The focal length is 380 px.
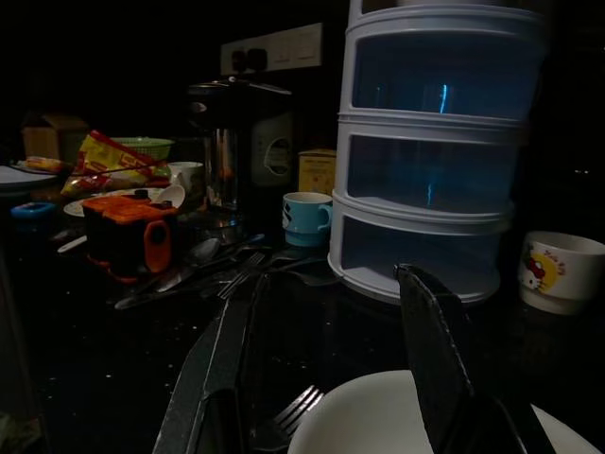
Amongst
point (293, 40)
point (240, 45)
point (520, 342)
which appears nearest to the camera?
point (520, 342)

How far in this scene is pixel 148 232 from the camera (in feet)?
1.55

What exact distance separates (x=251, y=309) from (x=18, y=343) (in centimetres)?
37.6

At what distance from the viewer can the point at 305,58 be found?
84.4 cm

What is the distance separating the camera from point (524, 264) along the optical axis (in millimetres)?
467

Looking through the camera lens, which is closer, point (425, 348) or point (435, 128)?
point (425, 348)

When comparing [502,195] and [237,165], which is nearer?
[502,195]

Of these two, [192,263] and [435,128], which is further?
[192,263]

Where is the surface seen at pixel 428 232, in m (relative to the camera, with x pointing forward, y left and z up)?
(0.417, -0.139, -0.016)

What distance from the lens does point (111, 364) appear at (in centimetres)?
32.4

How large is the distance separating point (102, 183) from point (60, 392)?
2.306 feet

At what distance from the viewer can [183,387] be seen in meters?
0.07

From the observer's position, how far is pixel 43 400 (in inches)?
11.05

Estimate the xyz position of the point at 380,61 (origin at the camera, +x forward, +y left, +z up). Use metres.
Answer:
(0.457, -0.094, 0.187)

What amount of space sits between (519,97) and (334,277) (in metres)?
0.33

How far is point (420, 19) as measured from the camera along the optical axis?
0.39 meters

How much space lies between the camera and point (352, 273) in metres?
0.50

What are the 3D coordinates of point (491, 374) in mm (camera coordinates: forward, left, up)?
(69, -34, -28)

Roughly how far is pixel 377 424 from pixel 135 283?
0.36 meters

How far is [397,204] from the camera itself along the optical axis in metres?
0.45

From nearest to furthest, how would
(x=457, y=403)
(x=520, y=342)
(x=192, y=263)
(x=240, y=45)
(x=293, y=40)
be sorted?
(x=457, y=403) → (x=520, y=342) → (x=192, y=263) → (x=293, y=40) → (x=240, y=45)

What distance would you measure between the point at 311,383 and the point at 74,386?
7.31 inches

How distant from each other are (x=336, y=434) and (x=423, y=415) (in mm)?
138
